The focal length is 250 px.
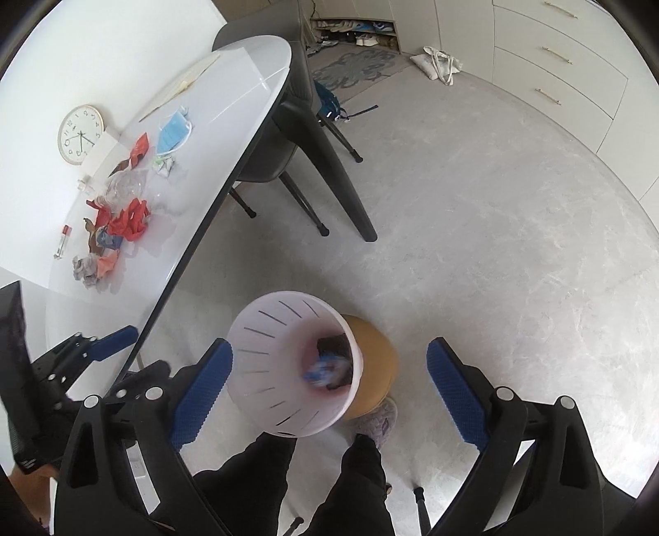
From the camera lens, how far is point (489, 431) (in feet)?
0.177

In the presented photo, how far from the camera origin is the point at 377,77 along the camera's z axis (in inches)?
54.19

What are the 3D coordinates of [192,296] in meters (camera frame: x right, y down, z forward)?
(-0.728, 0.134, 1.219)

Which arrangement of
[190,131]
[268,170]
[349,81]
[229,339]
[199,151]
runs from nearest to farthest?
[199,151] < [190,131] < [229,339] < [268,170] < [349,81]

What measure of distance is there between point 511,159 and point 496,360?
0.917 metres

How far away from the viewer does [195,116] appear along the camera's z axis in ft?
1.181

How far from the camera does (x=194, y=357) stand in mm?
1102

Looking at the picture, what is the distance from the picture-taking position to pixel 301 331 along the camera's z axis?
0.582 meters

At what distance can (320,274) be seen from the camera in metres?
1.020

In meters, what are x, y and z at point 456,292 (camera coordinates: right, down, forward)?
(0.456, 0.073, 0.830)

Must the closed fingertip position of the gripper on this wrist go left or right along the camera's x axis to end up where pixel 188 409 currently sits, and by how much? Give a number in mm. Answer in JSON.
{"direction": "left", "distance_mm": 47}

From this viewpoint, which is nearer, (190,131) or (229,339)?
(190,131)

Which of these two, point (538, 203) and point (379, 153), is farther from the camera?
point (379, 153)

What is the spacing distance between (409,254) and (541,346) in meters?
0.644

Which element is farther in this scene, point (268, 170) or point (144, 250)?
point (268, 170)

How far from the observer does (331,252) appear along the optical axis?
40.79 inches

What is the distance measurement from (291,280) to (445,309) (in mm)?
616

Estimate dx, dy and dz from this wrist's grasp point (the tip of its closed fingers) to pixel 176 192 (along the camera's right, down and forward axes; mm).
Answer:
(-199, -140, 148)

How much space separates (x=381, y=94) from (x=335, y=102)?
33.4 centimetres

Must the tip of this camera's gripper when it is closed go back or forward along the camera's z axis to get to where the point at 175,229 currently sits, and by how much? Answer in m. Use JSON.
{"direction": "forward", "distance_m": 0.121}

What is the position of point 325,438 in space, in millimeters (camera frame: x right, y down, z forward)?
(-15, 626, 809)

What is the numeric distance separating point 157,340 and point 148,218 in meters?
1.308

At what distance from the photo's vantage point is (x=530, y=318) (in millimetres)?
701

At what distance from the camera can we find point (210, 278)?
47.69 inches

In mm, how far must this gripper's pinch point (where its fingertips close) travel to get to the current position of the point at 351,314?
813

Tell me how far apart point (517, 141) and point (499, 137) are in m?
0.110

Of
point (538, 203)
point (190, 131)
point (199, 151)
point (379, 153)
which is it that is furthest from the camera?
point (379, 153)
